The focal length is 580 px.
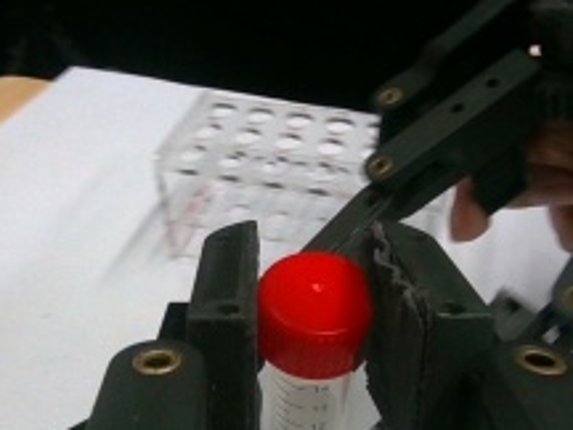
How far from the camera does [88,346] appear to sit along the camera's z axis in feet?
0.979

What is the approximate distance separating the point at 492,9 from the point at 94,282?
259mm

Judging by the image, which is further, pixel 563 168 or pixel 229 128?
pixel 229 128

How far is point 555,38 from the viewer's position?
0.466 feet

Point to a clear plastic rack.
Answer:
(269, 173)

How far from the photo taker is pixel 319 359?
8.6 centimetres

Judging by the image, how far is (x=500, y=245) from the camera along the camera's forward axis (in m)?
0.362

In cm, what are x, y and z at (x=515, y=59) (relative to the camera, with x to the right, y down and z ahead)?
(5.9, -4.0, 15.3)

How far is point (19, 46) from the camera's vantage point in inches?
53.29

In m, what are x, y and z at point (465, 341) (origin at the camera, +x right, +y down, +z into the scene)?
(0.022, 0.016, 0.073)

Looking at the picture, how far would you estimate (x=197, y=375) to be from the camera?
0.219 ft

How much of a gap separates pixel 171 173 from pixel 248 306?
0.242m

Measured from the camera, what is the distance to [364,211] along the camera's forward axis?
159 mm

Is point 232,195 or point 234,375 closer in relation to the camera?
point 234,375

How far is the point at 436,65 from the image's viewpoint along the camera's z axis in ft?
0.561

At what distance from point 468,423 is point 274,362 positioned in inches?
1.16

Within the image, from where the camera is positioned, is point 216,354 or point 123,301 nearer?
point 216,354

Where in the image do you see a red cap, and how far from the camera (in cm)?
(311, 317), 8.6 cm

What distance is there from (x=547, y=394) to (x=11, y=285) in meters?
0.331
